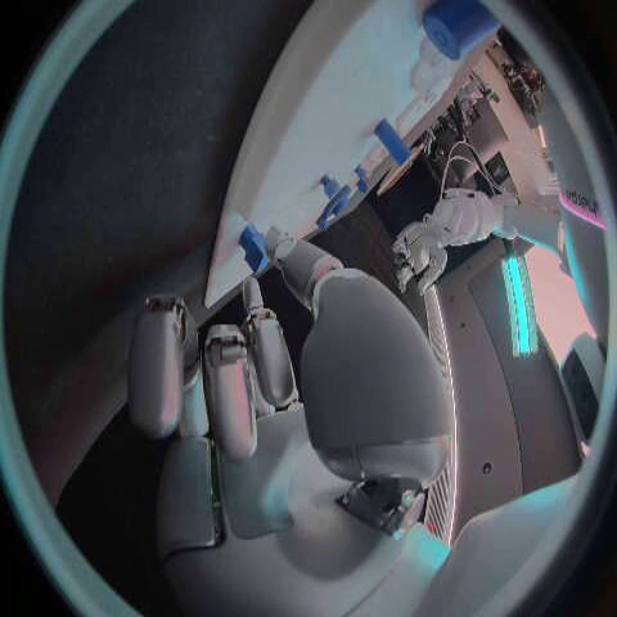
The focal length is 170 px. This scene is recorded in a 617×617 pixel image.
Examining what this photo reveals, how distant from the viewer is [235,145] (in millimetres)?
67

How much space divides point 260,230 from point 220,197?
53 millimetres

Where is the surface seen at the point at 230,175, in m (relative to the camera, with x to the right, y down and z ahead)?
(-0.039, -0.058, 0.079)

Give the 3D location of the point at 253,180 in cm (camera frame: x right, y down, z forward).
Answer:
(-2.6, -5.4, 8.0)

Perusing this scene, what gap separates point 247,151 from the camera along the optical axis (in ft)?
0.223

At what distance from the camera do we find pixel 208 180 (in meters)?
0.071

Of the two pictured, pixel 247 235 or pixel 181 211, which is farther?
pixel 247 235

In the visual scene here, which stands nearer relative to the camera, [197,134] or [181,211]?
[197,134]

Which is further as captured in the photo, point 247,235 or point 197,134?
point 247,235

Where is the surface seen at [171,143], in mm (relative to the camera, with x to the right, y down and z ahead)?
(-48, -48, 41)

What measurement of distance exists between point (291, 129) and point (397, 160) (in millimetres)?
121

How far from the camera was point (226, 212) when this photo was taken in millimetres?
93

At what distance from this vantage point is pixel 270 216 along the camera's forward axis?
13.0cm

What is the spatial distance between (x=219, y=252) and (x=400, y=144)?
0.174 m

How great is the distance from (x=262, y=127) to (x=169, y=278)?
0.314ft

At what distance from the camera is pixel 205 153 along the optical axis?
0.057m

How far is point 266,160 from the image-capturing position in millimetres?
73

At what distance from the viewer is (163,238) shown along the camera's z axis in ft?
0.235

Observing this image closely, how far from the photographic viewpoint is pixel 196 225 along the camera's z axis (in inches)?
3.42

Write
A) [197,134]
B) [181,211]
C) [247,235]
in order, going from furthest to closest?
[247,235] → [181,211] → [197,134]

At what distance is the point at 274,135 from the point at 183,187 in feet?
0.149

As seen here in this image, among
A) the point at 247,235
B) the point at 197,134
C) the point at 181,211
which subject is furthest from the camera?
the point at 247,235

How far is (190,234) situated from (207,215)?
1.4 centimetres
